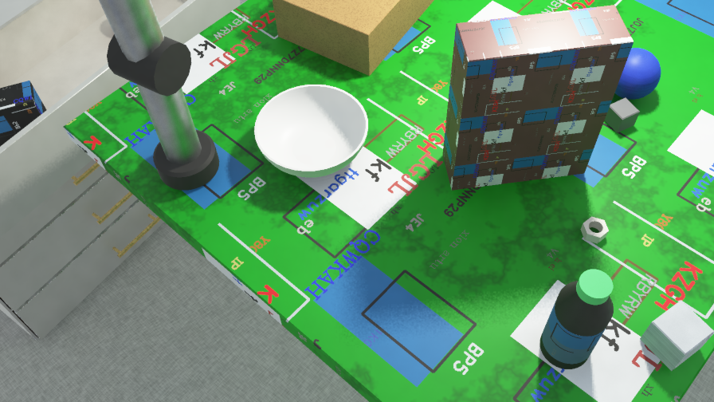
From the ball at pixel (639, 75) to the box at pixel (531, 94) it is 236mm.
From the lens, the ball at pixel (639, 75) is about 906mm away.
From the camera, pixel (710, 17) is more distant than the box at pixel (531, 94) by 288mm.
